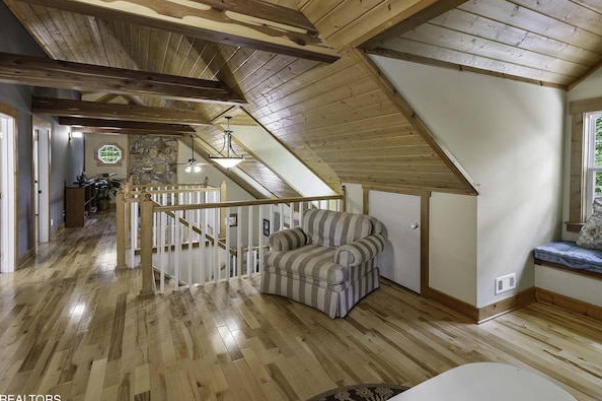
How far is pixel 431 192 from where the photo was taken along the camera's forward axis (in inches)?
118

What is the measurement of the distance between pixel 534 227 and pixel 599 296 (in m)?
0.71

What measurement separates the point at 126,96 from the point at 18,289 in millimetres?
6486

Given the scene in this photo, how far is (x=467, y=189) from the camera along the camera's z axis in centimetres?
263

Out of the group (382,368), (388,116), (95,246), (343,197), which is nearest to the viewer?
(382,368)

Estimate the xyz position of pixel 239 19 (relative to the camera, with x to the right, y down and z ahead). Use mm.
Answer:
(-366, -1072, 1881)

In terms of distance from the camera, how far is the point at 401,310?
284cm

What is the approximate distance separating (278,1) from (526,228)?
113 inches

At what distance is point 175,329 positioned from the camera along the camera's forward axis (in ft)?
7.92

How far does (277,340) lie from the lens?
2288mm

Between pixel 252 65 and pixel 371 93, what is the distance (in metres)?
1.12

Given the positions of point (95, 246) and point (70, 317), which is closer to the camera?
point (70, 317)

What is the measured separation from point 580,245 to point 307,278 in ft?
8.41

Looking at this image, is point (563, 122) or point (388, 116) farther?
point (563, 122)

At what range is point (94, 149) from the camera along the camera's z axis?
355 inches

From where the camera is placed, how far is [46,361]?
198 centimetres

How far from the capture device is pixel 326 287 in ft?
8.79

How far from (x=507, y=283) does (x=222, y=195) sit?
4.29m

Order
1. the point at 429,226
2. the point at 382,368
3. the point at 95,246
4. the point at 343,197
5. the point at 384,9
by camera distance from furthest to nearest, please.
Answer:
the point at 95,246, the point at 343,197, the point at 429,226, the point at 382,368, the point at 384,9

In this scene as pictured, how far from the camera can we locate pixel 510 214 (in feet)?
9.31

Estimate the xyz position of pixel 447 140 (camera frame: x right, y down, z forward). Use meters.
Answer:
(1.11, -0.45, 2.43)

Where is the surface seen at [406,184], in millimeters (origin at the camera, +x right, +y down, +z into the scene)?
(1079, -165, 3250)

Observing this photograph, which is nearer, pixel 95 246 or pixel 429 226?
pixel 429 226
